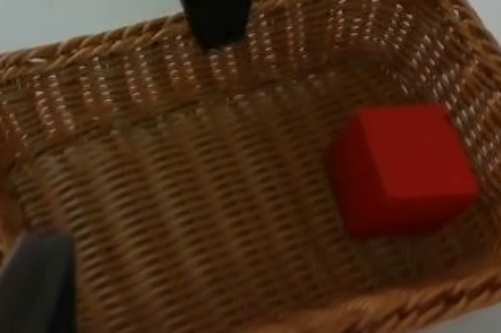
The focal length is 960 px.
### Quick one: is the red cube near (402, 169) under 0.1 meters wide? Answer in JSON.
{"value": true}

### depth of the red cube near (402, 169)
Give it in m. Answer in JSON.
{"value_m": 0.467}

